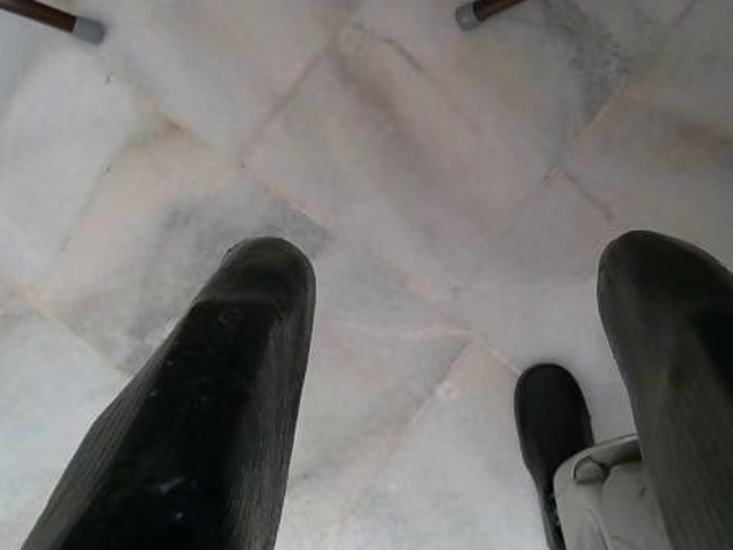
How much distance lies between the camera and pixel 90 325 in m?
0.729

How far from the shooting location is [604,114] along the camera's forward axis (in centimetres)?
65.5

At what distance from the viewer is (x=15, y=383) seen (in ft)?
2.427

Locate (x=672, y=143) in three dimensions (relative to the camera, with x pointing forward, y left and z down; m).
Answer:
(0.643, -0.311, -0.134)

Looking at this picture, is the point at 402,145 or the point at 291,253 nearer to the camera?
the point at 291,253

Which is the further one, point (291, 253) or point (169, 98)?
point (169, 98)

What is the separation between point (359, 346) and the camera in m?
0.680

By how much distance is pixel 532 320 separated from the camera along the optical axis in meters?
0.654

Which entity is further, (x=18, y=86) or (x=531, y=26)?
(x=18, y=86)

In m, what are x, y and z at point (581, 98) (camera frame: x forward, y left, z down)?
(0.660, -0.223, -0.183)

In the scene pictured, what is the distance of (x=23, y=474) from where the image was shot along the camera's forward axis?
2.408 ft

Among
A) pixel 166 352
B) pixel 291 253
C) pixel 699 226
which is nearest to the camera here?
pixel 166 352

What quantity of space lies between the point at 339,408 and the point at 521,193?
286 millimetres

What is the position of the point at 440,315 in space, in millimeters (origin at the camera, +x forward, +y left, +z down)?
(668, -75, 41)

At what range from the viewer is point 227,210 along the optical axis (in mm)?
711

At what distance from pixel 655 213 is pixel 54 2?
2.311ft

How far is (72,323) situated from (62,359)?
3.9 centimetres

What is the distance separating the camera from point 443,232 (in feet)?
2.210

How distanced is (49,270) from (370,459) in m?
0.402

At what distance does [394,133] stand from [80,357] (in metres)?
0.411

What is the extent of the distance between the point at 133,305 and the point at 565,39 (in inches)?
21.10

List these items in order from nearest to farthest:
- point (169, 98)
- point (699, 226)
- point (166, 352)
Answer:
point (166, 352)
point (699, 226)
point (169, 98)

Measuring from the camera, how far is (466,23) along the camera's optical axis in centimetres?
67.4
